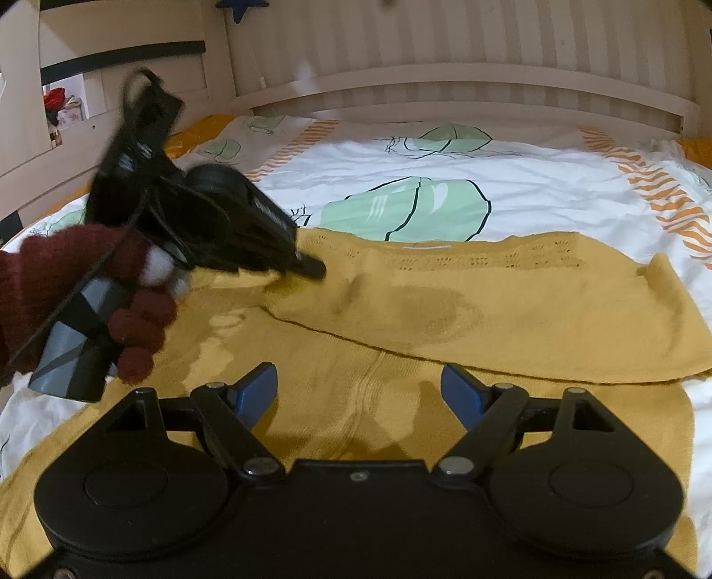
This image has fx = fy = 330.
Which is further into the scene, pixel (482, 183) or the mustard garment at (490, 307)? pixel (482, 183)
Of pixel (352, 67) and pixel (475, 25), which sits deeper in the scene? pixel (352, 67)
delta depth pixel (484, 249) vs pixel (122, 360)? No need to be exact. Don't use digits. sixteen centimetres
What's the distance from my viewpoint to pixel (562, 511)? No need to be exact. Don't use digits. four centimetres
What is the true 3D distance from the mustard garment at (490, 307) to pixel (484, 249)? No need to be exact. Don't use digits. ten centimetres
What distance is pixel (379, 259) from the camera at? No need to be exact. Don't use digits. thirty centimetres
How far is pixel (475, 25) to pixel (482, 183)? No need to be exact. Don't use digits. eighty-three centimetres
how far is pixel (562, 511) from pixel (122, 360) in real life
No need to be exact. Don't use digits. eighteen centimetres
